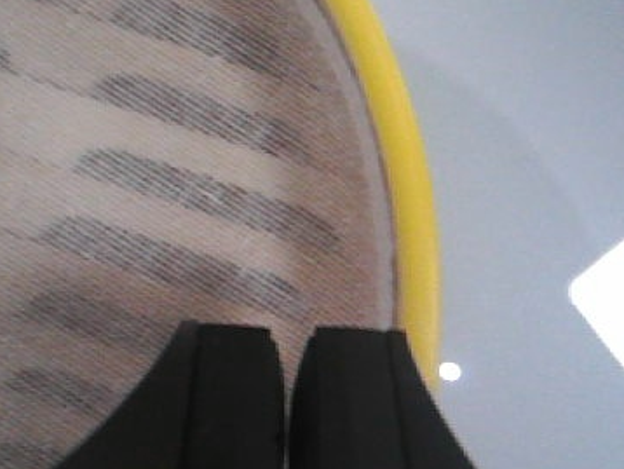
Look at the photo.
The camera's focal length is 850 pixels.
Prompt: How far back from the lens is the spot at (326,260) in meters?
Response: About 0.186 m.

Prompt: What's the spatial distance between the spot at (603,7) and the spot at (223,136) in meters?
Response: About 0.142 m.

Prompt: Report the depth value at the spot at (419,110). (in meters)
Response: About 0.264 m.

Prompt: how far is the spot at (581,217) from the spot at (11,330) in real life
(in meters)
Response: About 0.169 m.

Prompt: Assess if the spot at (7,262) is at a larger distance from the camera than the spot at (603,7). Return a boolean.
Response: False

